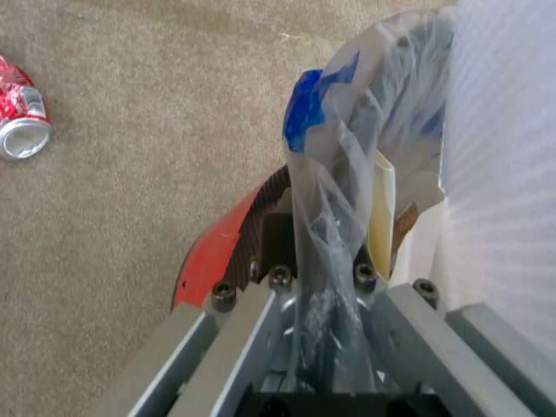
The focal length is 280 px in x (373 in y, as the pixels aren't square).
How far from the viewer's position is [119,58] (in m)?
0.431

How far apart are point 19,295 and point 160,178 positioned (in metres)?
0.189

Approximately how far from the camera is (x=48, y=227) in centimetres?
34.4

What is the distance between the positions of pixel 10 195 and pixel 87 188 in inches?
3.07

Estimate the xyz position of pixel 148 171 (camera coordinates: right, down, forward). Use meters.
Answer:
(-0.189, -0.040, 0.411)

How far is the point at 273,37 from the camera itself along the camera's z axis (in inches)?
22.65

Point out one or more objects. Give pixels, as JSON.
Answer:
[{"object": "clear plastic liner", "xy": [341, 191]}]

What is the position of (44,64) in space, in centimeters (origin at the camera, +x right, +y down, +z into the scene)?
(-32.2, -14.8, 38.4)

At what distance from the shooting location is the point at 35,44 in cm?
38.5

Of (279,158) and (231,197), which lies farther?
(279,158)

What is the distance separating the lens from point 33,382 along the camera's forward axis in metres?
0.308

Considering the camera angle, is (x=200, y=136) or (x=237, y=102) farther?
(x=237, y=102)

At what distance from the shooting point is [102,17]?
0.434 meters

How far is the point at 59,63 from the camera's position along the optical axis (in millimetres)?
393

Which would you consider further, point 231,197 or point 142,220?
point 231,197

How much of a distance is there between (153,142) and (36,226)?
0.538 feet

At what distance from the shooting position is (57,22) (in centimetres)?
40.4

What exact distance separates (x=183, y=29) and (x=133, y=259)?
0.309 metres
